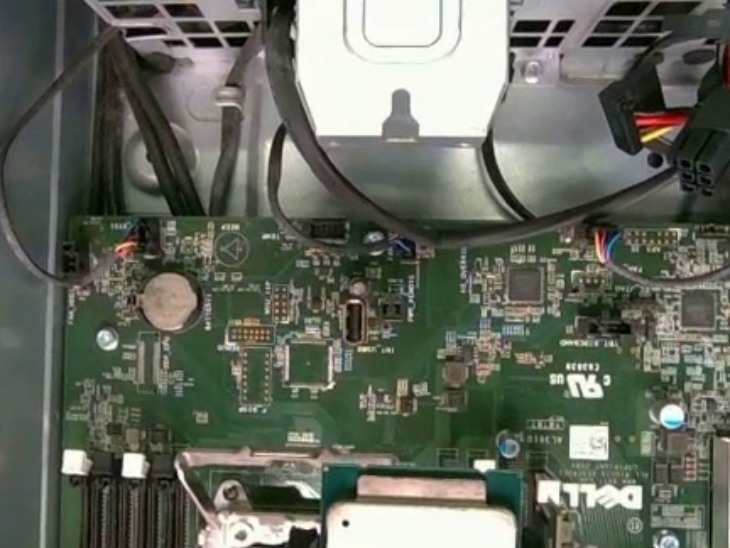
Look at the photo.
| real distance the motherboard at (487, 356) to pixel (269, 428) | 81 millimetres. |
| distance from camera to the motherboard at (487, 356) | 234 millimetres. |
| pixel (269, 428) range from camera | 236 millimetres. |
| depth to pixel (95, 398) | 238 millimetres. |
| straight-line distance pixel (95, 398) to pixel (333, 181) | 129 millimetres. |
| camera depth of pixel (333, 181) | 175 millimetres. |
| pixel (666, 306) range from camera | 233 millimetres. |
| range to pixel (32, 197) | 219 millimetres. |
